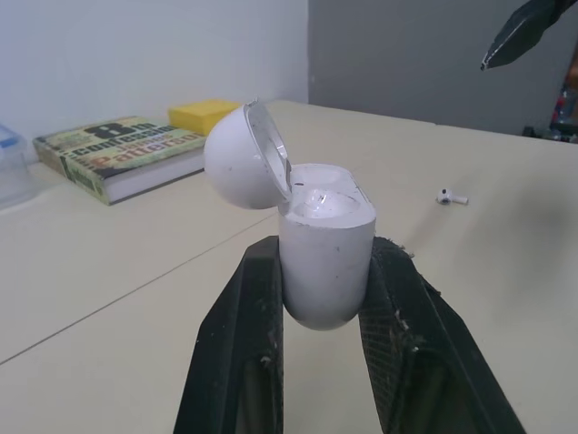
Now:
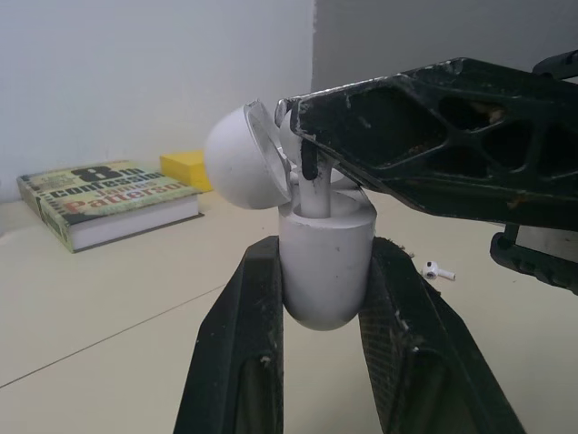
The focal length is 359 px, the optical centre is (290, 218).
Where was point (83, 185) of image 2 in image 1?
[101, 142]
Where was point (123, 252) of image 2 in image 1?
[156, 201]
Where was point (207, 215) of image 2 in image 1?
hidden
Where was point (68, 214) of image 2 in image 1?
[98, 169]
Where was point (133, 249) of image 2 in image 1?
[165, 198]
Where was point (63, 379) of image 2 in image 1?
[142, 306]
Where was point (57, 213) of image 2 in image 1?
[87, 169]
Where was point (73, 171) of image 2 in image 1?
[86, 130]
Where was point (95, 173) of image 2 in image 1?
[109, 130]
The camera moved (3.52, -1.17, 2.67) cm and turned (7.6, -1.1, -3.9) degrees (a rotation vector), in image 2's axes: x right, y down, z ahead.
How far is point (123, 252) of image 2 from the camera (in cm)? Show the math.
Same point in image 1: (156, 201)
Lens distortion: small
Corrected for the turn = (156, 201) rotated by (-7.6, 1.1, 3.9) degrees = (164, 240)
Disparity in x = 164 − 123 = 41 px
Pixels from centre = 164 − 290 = -126 px
Depth = (focal length × move right − pixels from centre × move ahead) ÷ disparity = (359 × 3.52 − (-126) × 2.67) ÷ 41 = (1263.68 − (-336.42)) ÷ 41 = 1600.1 ÷ 41 = 39.0 cm
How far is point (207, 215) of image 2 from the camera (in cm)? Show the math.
Same point in image 1: hidden, so can't triangulate
Depth by eye ≈ 48.6 cm
